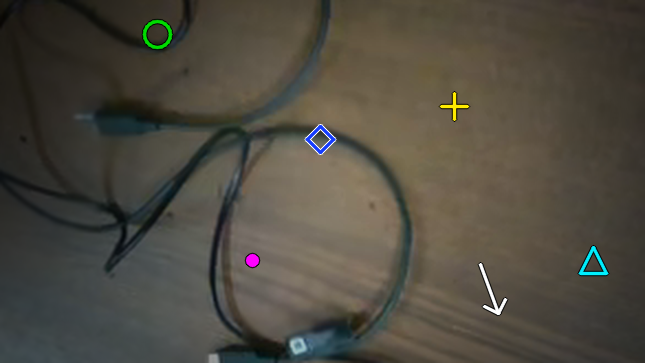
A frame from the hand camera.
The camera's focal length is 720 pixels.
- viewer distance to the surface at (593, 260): 12.6 in
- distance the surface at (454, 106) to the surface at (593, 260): 3.6 in
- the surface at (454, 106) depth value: 13.3 in
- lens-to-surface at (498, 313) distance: 13.1 in
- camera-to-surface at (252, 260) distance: 14.7 in
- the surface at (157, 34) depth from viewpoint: 15.1 in
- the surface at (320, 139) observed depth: 14.1 in
